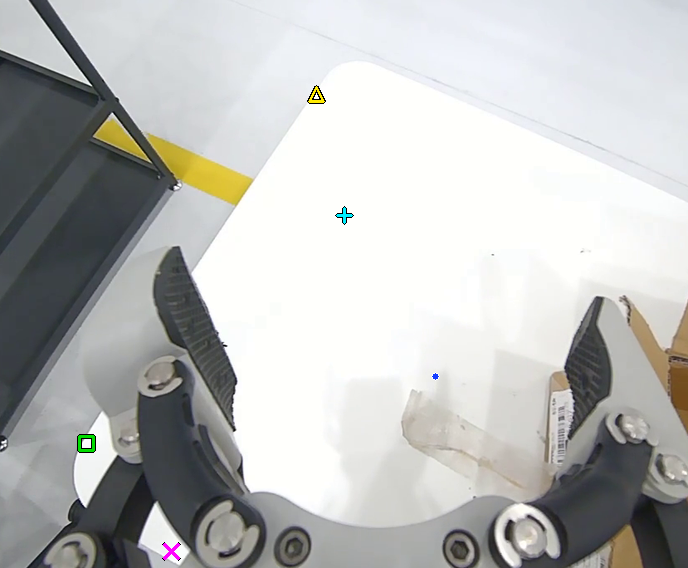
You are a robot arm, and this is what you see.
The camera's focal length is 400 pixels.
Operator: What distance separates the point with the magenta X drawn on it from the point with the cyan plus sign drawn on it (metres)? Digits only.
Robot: 0.359
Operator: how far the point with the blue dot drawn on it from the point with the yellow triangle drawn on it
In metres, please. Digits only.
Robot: 0.376
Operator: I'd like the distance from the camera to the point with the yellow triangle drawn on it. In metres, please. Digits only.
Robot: 0.503
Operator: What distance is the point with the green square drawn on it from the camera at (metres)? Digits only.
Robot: 0.379
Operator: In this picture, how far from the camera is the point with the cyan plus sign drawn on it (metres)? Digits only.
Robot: 0.457
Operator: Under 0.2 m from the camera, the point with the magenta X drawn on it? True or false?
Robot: False.
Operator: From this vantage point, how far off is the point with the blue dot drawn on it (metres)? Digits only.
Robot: 0.405
